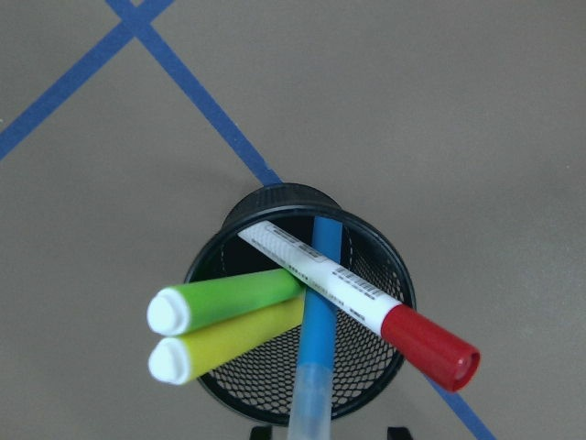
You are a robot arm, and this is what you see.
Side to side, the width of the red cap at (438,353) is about 1.5 centimeters.
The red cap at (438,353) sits 13.2 centimeters from the camera.
